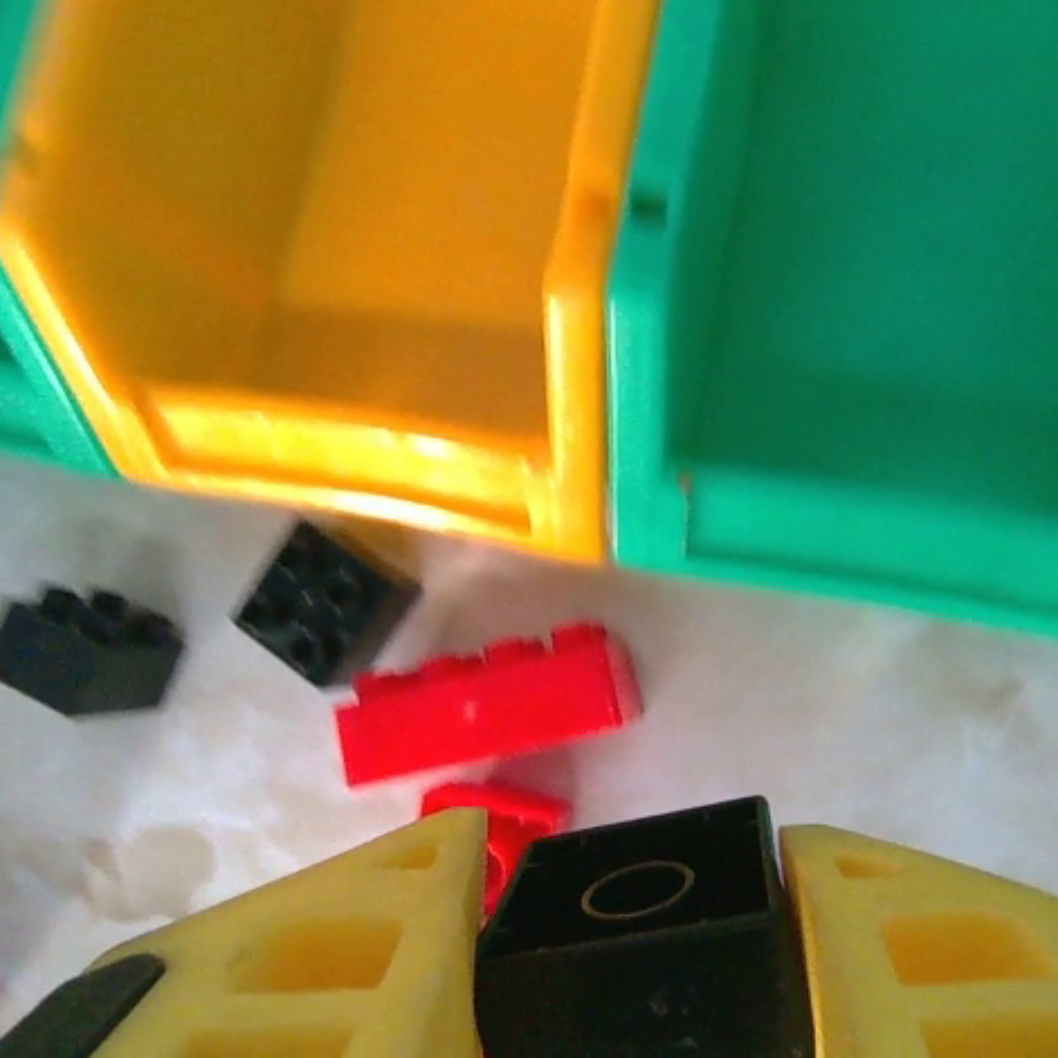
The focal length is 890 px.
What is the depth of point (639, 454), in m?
0.165
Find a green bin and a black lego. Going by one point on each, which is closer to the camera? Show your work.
Green bin: pixel (960, 275), depth ≈ 21.3 cm
Black lego: pixel (645, 949), depth ≈ 7.5 cm
Depths: 7.5 < 21.3
Closer: black lego
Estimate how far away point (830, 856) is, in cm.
8.0
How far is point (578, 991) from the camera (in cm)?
7.5
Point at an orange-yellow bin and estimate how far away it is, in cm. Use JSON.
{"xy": [333, 230], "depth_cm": 24.1}
